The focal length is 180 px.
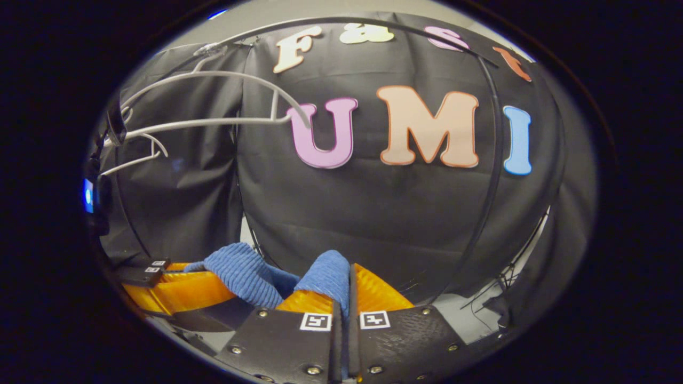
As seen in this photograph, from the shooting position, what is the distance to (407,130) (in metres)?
0.467

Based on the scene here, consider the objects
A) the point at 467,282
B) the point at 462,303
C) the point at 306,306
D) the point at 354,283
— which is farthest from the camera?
the point at 462,303

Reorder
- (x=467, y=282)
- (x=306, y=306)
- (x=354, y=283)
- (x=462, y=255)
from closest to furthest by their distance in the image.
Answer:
(x=306, y=306)
(x=354, y=283)
(x=462, y=255)
(x=467, y=282)

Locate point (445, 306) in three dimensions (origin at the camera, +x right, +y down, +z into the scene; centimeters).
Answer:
(79.9, 96.9, 85.3)

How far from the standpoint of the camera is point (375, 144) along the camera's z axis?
52.4 cm

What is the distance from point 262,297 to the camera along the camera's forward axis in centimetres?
9.4

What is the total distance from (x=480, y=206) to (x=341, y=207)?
534 mm

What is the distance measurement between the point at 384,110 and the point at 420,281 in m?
0.846

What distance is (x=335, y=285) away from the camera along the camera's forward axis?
0.315 ft

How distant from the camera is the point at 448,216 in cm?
52.5

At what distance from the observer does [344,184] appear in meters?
0.604

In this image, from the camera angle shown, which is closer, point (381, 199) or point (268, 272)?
point (268, 272)

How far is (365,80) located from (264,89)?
0.474m

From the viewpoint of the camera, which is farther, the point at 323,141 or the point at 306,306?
the point at 323,141

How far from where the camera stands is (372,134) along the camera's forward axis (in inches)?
20.21

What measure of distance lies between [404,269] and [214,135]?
1.098m

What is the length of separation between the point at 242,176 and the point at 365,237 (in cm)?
67.3

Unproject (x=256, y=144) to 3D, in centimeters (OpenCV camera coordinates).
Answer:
(-39.2, -27.0, 67.4)

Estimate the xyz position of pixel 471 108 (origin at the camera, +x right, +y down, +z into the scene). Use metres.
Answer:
(0.422, -0.326, 0.356)

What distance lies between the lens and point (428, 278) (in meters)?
0.646

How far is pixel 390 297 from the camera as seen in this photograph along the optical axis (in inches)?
3.26

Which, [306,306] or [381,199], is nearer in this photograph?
[306,306]

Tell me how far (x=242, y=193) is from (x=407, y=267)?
2.922ft
